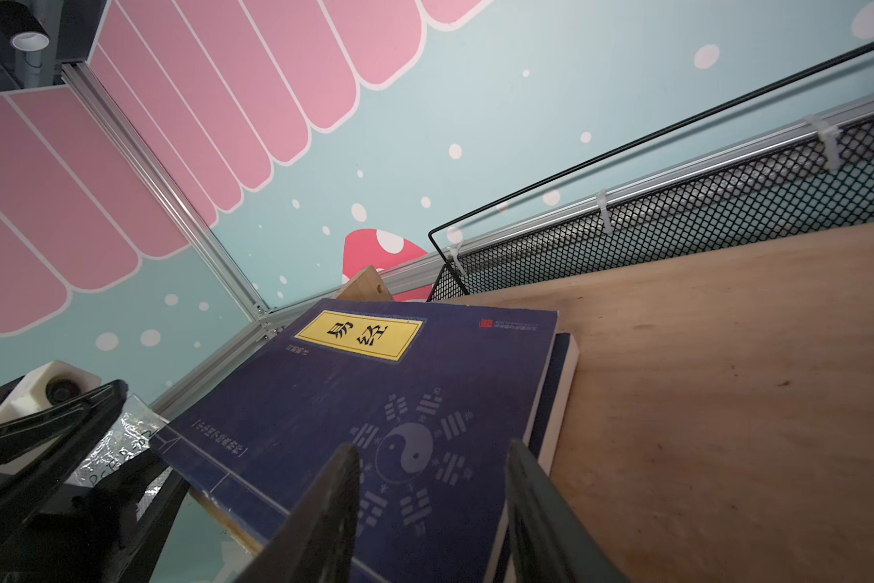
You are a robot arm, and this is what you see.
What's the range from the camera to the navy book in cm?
Approximately 15.4 centimetres.

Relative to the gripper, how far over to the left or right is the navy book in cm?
0.6 centimetres to the left.

